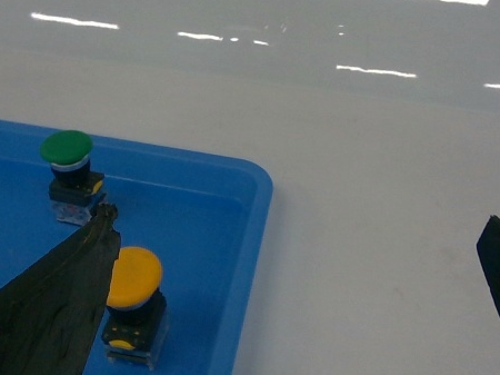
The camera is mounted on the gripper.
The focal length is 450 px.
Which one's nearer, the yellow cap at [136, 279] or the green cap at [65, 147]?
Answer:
the yellow cap
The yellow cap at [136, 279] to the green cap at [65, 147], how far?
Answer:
14 centimetres
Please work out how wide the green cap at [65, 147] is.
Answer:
4 centimetres
